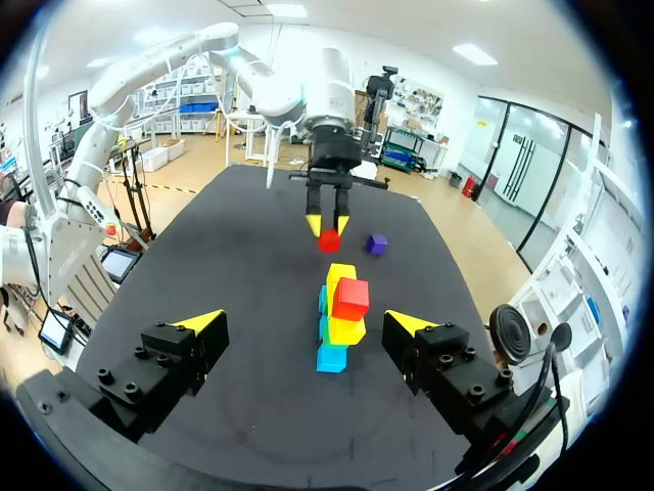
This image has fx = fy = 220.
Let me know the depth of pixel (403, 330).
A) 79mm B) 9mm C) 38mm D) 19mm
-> A
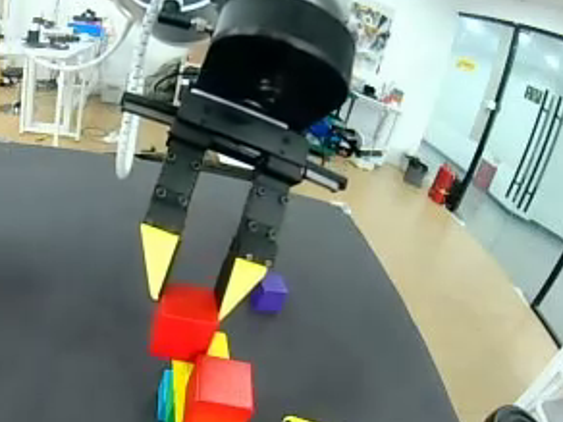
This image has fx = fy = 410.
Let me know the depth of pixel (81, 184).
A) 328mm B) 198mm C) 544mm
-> C
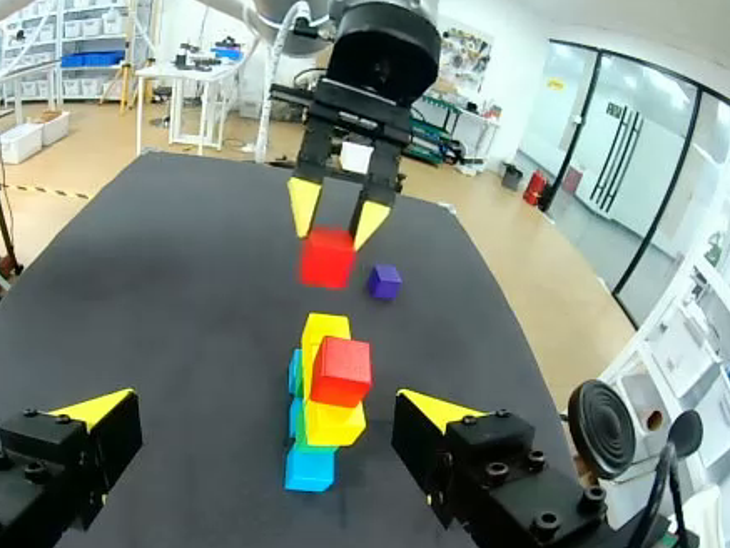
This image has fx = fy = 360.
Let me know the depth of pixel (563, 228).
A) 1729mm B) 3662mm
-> B
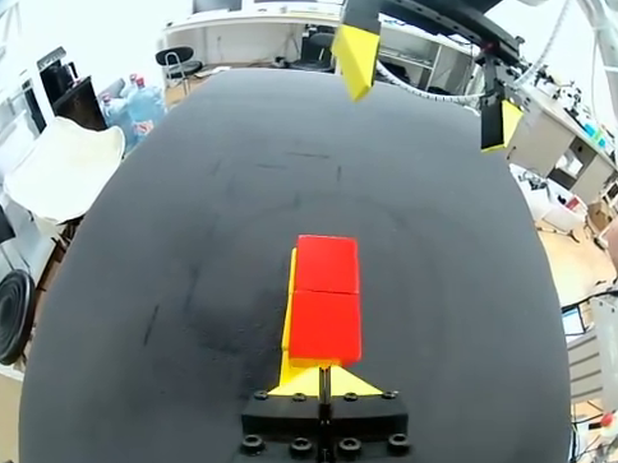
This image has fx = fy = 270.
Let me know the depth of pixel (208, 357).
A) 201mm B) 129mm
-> A
